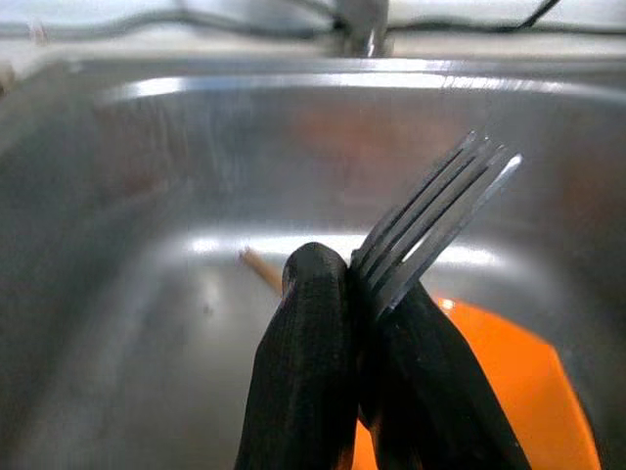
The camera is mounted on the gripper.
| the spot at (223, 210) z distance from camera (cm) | 36.9 |
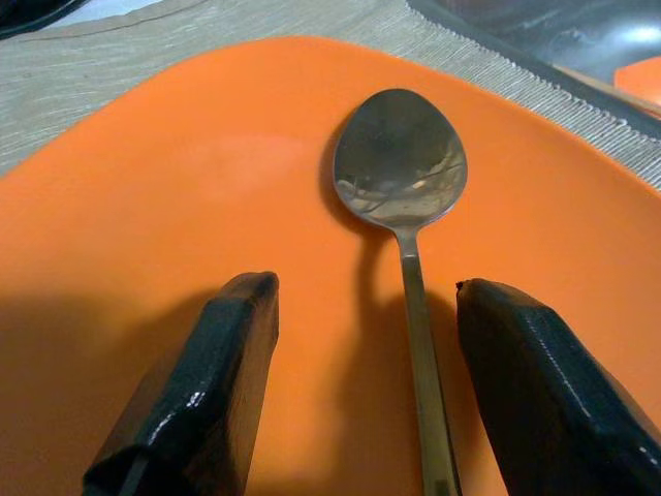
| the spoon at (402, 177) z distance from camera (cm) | 12.8 |
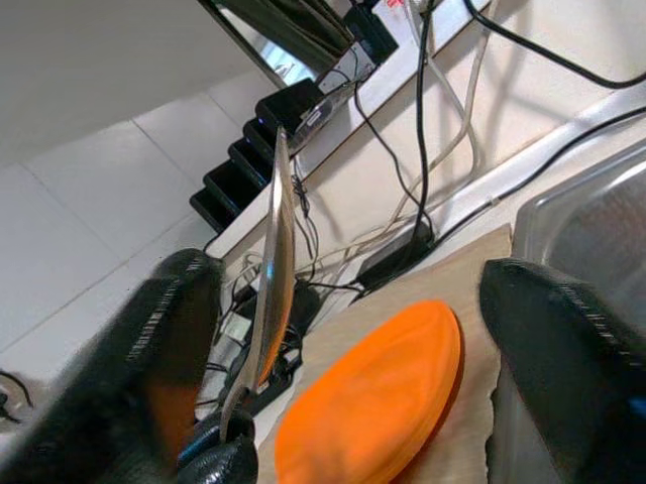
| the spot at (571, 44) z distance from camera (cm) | 43.8 |
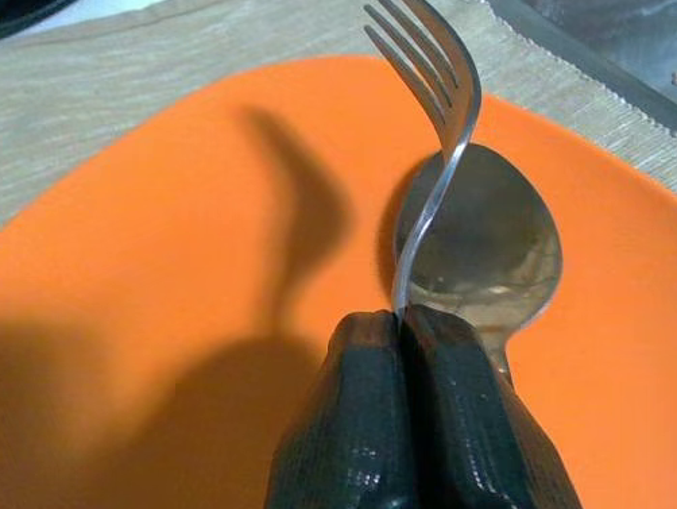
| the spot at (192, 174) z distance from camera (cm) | 17.5 |
